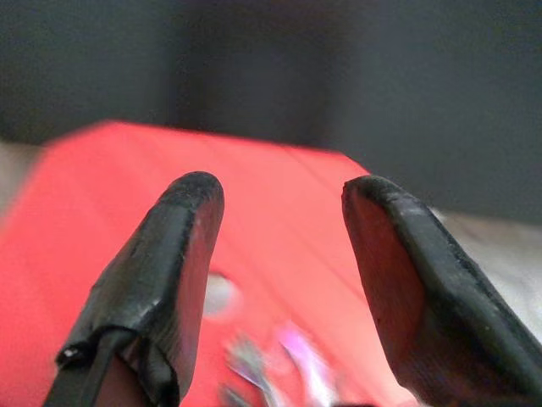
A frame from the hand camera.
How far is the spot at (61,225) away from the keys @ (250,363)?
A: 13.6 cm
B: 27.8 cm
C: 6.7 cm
A
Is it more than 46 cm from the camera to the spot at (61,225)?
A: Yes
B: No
B
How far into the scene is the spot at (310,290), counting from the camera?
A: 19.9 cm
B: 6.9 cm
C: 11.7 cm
A
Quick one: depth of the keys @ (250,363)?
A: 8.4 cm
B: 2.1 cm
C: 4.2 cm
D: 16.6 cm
D
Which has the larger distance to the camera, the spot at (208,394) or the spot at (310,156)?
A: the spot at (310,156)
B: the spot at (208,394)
A
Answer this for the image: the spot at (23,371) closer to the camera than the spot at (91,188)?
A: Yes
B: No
A
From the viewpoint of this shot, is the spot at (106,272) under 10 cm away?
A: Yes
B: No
A
